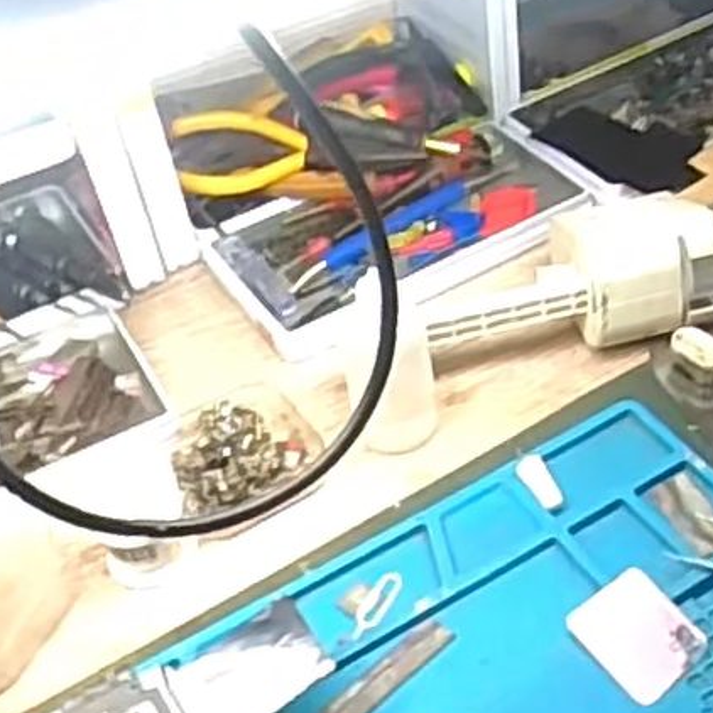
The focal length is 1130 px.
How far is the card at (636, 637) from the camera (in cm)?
39.7
